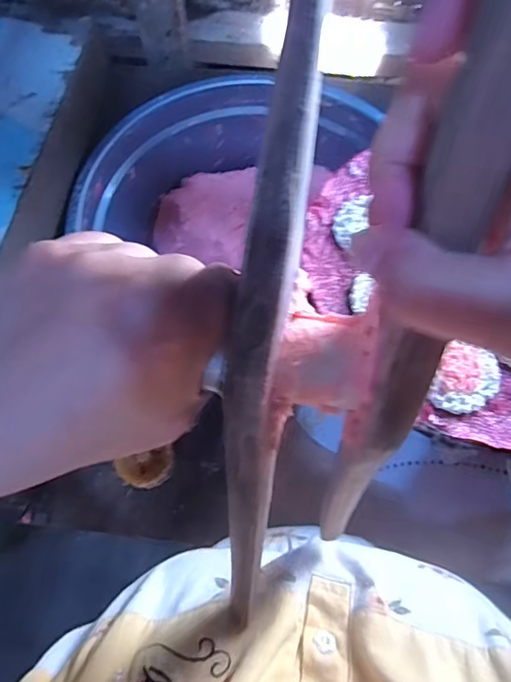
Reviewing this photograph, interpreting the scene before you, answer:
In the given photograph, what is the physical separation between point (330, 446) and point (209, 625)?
0.38 meters

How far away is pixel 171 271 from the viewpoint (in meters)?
0.17

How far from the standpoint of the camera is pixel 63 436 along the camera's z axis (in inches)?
6.38

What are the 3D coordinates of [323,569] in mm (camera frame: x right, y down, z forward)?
(42, 138, 307)

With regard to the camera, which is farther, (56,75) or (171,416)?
(56,75)

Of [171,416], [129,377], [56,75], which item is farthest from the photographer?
[56,75]

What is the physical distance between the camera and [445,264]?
0.11 m

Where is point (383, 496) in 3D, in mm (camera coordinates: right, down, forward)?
(154, 182, 588)

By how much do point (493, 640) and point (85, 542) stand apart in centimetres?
115.4

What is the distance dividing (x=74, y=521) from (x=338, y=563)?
388mm

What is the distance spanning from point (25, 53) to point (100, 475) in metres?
0.49

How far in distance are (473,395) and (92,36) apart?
0.57 metres

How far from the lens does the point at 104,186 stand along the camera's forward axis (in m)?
0.58

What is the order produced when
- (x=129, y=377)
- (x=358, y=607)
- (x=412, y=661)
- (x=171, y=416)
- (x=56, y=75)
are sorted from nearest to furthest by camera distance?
1. (x=129, y=377)
2. (x=171, y=416)
3. (x=412, y=661)
4. (x=358, y=607)
5. (x=56, y=75)

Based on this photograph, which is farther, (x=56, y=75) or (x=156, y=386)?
(x=56, y=75)

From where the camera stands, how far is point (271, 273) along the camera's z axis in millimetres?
152

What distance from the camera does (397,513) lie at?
22.89 inches

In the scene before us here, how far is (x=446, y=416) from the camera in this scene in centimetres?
44.7

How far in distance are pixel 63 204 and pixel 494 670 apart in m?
0.54

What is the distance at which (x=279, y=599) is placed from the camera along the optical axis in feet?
0.91

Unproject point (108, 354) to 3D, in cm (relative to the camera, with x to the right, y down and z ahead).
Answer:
(-4.5, 0.3, 15.3)

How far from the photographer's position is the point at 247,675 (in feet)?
0.77

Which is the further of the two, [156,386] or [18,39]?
[18,39]
